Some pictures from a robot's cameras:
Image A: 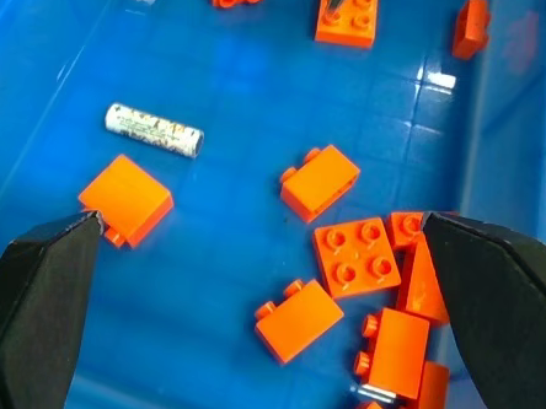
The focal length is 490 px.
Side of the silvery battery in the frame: left.
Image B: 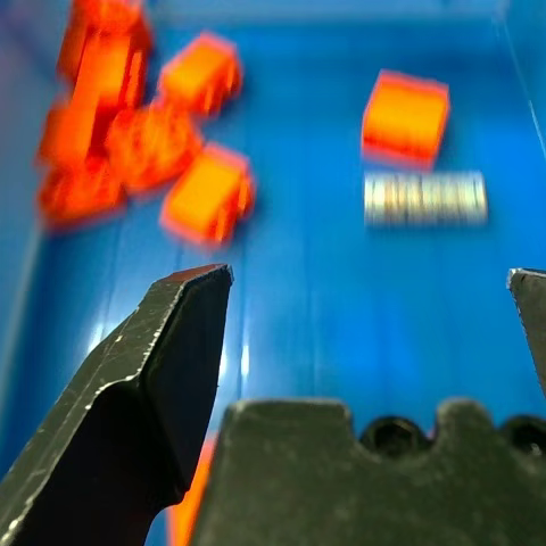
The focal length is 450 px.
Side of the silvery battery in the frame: right.
